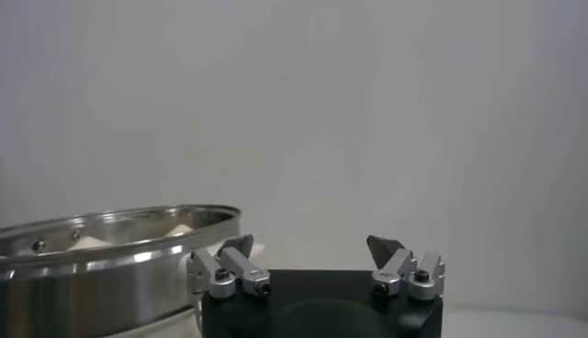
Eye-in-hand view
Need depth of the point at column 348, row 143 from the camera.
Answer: About 0.581 m
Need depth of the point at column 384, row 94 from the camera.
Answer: About 0.557 m
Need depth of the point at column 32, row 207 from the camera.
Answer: About 0.839 m
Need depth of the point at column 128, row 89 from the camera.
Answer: About 0.736 m
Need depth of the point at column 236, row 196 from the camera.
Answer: About 0.654 m
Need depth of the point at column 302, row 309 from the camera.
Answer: About 0.136 m
